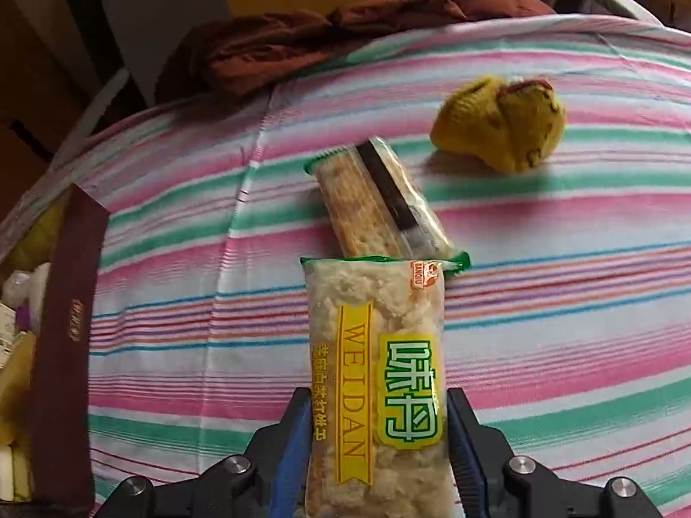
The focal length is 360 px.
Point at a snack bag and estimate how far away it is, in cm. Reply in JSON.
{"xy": [380, 473], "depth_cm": 10.3}
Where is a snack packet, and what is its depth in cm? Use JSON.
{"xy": [380, 214], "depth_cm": 18.5}
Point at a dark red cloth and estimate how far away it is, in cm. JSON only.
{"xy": [236, 57], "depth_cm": 26.5}
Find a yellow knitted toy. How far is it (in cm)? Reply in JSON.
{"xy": [512, 125], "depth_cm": 17.5}
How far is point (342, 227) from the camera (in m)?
0.188
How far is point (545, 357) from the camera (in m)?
0.155
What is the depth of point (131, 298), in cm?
22.2
